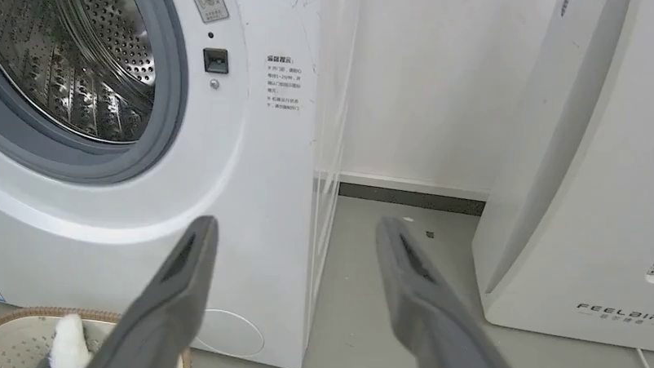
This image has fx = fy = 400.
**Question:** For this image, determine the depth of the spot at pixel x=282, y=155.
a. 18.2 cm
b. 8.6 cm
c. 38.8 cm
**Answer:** c

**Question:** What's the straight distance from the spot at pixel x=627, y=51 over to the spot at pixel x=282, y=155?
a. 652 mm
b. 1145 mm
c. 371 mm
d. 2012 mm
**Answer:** c

